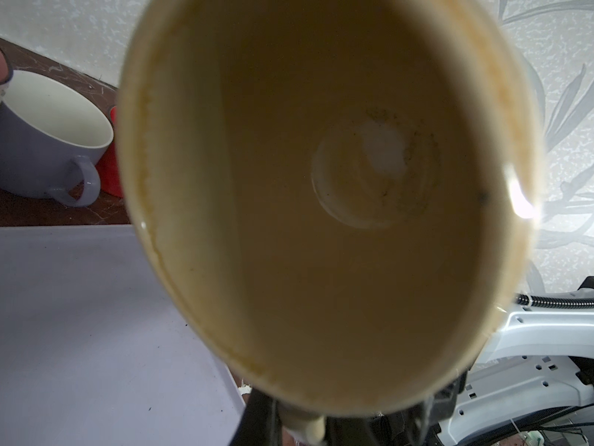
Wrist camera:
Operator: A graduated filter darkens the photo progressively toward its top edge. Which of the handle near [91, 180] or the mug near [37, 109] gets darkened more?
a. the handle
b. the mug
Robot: b
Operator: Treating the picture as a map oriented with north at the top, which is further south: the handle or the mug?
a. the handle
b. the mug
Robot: a
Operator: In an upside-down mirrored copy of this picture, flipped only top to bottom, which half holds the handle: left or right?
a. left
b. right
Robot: a
